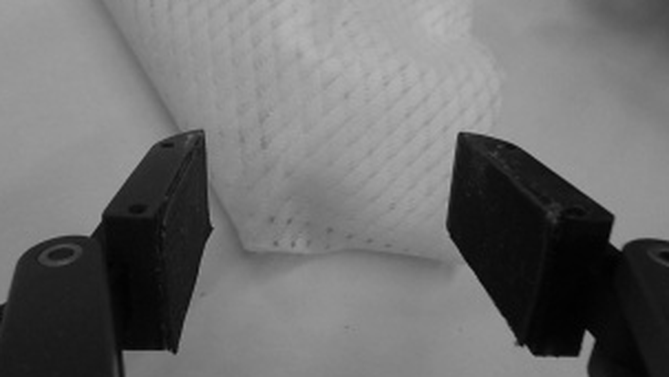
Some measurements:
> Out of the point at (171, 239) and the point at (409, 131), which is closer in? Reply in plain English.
The point at (171, 239) is nearer the lens.
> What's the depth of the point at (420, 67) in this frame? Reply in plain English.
Maybe 5.8 inches.
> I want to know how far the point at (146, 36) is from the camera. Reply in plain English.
The depth is 5.7 inches.
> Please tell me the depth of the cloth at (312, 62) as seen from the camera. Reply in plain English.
I'd say 5.5 inches.
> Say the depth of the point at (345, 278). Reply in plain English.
6.3 inches or so.
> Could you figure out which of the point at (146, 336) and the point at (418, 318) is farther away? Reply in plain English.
That would be the point at (418, 318).
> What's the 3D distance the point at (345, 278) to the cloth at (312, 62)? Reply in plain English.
Somewhere around 2.8 inches.
